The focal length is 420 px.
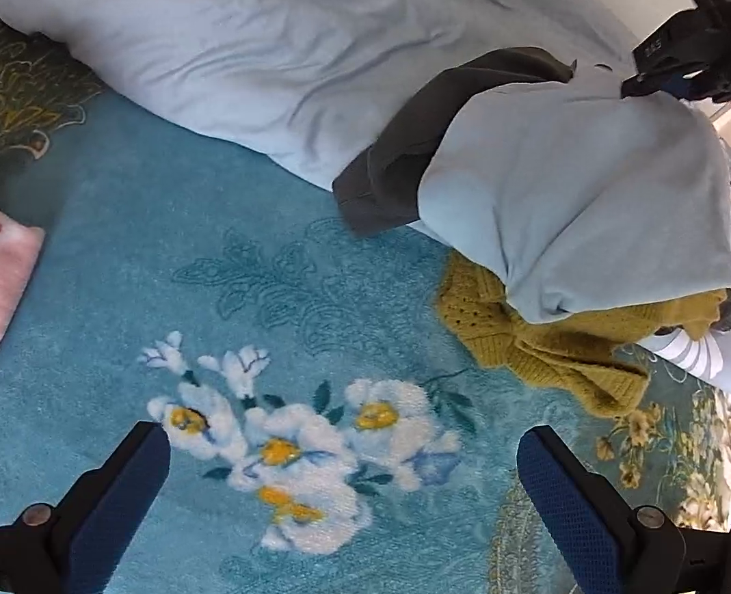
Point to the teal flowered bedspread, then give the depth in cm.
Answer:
(210,232), 30.0 cm

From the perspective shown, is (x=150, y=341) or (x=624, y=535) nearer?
(x=624, y=535)

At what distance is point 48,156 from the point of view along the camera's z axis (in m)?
0.267

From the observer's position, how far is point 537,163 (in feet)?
0.877

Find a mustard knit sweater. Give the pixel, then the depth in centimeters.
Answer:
(551, 348), 31.2 centimeters

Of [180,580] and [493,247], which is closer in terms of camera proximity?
[180,580]

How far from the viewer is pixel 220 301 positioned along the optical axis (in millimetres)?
286

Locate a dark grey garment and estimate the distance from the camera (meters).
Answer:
(401, 156), 0.293 meters

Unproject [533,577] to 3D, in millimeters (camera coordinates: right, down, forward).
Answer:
(152, 244, 289)

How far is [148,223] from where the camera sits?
0.285 m

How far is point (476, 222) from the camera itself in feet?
0.968

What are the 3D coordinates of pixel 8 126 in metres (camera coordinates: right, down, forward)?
(-0.322, -0.157, 0.257)

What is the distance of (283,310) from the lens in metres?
0.300

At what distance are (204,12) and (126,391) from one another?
0.289m

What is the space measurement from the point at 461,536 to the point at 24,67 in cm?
59.9

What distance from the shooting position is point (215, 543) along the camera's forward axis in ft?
0.748

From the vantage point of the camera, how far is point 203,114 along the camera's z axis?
0.995ft

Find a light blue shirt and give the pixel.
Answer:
(592,204)

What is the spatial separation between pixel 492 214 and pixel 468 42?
0.236 m

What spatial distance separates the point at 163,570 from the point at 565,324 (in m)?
0.340
